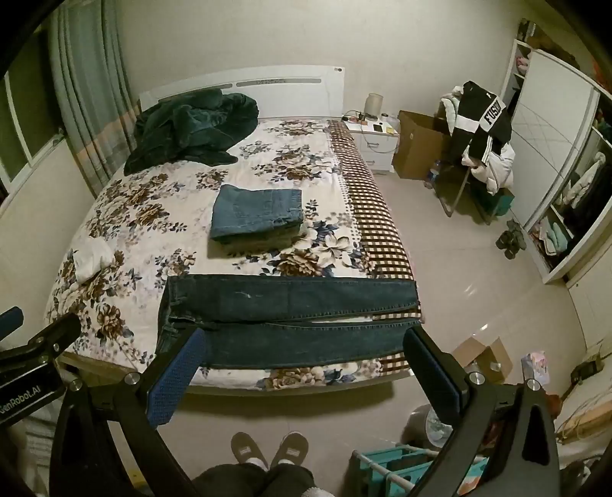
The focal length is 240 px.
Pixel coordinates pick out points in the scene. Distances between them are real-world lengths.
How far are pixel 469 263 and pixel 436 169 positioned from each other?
0.924 metres

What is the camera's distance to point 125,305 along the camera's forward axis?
26.63 inches

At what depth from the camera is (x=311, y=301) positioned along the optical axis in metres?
0.734

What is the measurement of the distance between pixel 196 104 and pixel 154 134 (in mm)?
345

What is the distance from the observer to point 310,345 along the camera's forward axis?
0.667 metres

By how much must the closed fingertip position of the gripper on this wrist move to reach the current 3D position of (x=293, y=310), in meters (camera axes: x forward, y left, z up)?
(0.587, 0.037, -0.120)

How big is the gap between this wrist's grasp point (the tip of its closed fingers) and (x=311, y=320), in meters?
0.602

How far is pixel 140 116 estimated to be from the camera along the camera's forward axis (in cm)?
135.7

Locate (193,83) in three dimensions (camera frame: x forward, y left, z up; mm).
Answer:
(1333, 910, 1435)

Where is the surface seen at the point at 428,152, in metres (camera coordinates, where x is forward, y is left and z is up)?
(1.700, -1.083, 0.943)

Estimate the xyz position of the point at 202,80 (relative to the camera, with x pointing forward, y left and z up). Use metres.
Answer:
(1.338, 0.825, 1.441)

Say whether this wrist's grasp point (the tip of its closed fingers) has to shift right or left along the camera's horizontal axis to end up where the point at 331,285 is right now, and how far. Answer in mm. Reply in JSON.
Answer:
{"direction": "right", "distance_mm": 84}

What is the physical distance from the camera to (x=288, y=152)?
1.274 meters

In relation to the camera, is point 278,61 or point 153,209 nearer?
point 153,209

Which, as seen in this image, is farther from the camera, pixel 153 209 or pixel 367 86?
pixel 367 86

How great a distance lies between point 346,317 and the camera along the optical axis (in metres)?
0.718

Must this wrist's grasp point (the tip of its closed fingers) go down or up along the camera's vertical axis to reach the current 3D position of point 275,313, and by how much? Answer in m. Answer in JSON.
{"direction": "down", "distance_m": 0.129}

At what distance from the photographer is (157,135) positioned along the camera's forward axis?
3.661 feet

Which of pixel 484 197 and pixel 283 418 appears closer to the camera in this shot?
pixel 283 418

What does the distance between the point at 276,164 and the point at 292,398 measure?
117.2 centimetres

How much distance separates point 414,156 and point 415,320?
1647 mm

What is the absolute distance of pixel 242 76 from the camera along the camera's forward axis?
1377 millimetres

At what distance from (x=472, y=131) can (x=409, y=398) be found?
5.929ft

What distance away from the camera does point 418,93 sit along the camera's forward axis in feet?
5.189

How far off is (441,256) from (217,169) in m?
1.569
